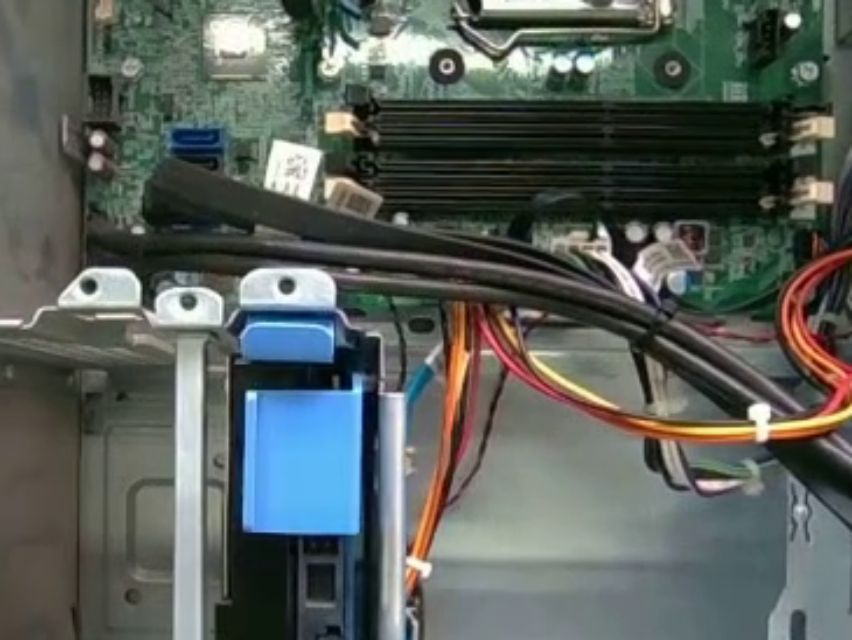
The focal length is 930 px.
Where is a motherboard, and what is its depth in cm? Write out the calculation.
Position in the image: (470, 45)
Endpoints: (89, 85), (822, 85)
Size in pixels = 822 - 89 = 733 px
True size: about 24.3 cm
Distance = focal length * true size / size in pixels = 930 * 24.3 / 733 = 30.8 cm
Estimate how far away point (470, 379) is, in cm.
25.4
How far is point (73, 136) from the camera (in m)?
0.297
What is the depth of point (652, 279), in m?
0.291
